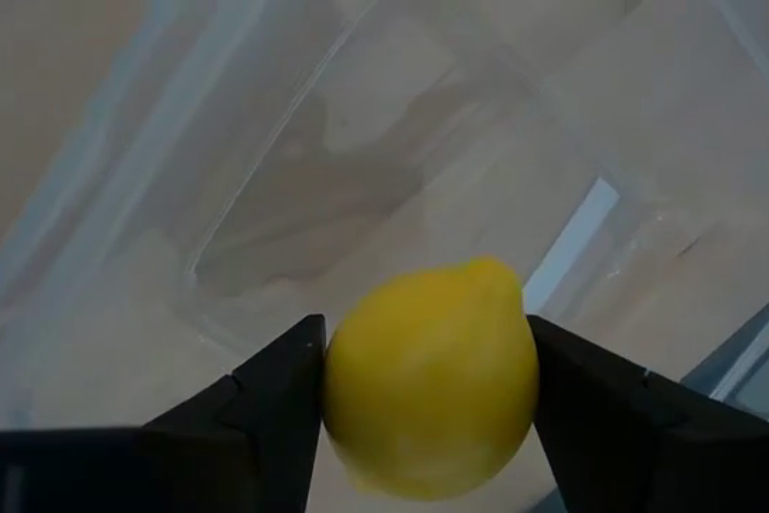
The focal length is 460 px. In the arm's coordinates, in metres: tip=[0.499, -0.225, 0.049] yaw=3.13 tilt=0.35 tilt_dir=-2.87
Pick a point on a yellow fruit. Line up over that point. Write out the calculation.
Yellow fruit: pixel (432, 378)
Going straight down, the gripper lands at: (424, 341)
Gap right in the image ~ -0.009 m
Gap up in the image ~ 0.005 m (as if seen from straight overhead; perspective puts the point's pixel below the landing spot)
Image right, in the arm's axes = (cos(yaw), sin(yaw)) = (cos(3.13), sin(3.13)) = (-1.000, 0.012)
Image up, in the arm's axes = (-sin(yaw), cos(yaw)) = (-0.012, -1.000)
Move = gap right * image right + gap up * image up = -0.009 * (-1.000, 0.012) + 0.005 * (-0.012, -1.000) = (0.009, -0.005) m
Goal = tip + move = (0.499, -0.225) + (0.009, -0.005) = (0.508, -0.230) m
Distance to move = sqrt(0.009**2 + (-0.005)**2) = 0.010 m
Lined up already (within 0.02 m)? 0.010 < 0.02, so yes
